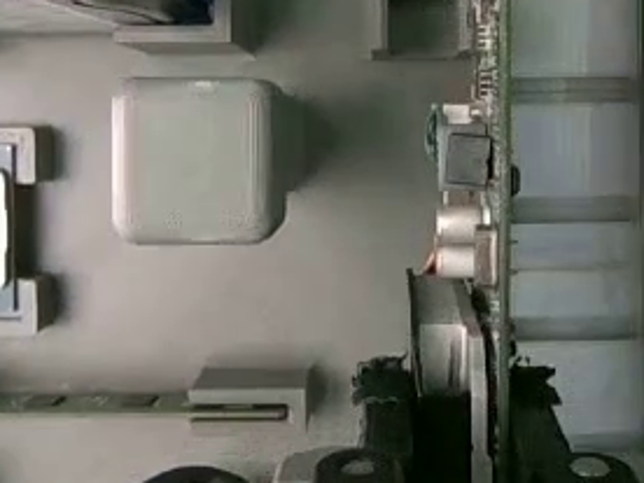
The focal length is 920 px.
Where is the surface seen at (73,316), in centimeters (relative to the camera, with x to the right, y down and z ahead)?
(-7.9, 2.3, 30.8)

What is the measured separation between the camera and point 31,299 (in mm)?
295

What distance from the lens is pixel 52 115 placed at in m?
0.299

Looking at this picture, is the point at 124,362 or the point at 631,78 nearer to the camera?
the point at 631,78

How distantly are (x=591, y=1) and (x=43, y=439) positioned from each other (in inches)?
8.91

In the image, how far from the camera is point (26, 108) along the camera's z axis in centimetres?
29.9

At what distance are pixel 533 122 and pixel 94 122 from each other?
14.1 centimetres

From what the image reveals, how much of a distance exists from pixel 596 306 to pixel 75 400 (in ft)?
0.551

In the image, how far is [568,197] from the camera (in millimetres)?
294

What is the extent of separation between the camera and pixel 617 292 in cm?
29.7

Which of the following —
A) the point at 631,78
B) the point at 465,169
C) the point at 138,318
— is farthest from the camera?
the point at 138,318

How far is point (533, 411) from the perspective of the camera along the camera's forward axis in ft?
0.449

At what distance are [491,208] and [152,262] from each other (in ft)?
0.580

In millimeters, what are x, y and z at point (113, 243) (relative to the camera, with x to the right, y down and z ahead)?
(-66, 0, 304)

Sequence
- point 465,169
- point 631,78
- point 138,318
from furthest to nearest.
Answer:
1. point 138,318
2. point 631,78
3. point 465,169

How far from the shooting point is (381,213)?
0.297 meters

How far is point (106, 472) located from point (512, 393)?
0.202 meters

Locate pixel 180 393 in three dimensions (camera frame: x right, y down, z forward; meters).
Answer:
(-0.044, 0.047, 0.304)

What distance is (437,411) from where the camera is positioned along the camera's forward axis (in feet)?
0.458

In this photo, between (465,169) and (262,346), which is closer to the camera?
(465,169)

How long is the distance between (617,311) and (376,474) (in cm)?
20.8

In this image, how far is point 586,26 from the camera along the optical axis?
0.286 metres
